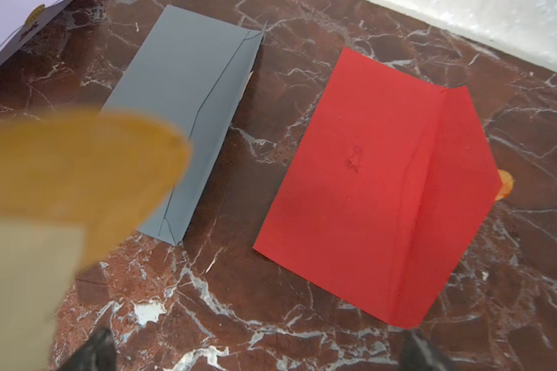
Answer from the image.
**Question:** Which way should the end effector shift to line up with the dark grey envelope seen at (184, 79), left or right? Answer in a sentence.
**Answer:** For the dark grey envelope, it's left.

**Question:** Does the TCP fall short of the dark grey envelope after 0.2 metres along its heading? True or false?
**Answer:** true

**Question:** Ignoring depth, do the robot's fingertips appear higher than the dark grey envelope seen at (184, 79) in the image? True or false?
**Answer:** False.

